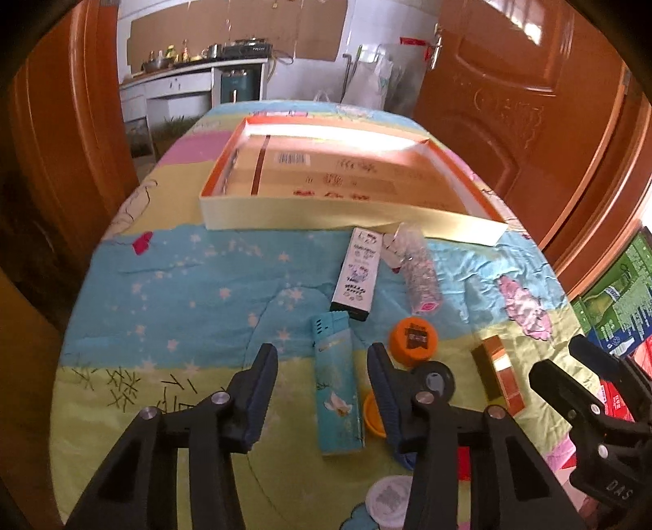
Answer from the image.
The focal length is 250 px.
**What depth would a depth sensor at the camera report for the teal lighter at (338, 411)?**
0.114 meters

**Quick check: width of the teal lighter at (338, 411)?**
0.021 meters

**i need the depth for the box at (284, 172)**
0.246 meters

**I want to know how far the teal lighter at (338, 411) is from the box at (284, 172).**
0.232 meters

